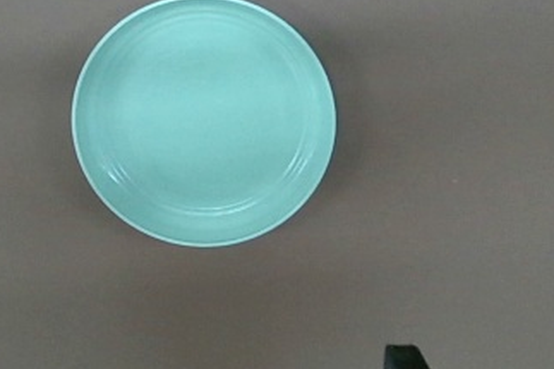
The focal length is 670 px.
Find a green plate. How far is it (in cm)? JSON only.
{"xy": [204, 114], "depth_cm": 51.7}
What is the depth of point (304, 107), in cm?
51.2
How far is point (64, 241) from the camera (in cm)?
54.7
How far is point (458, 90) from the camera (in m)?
0.52
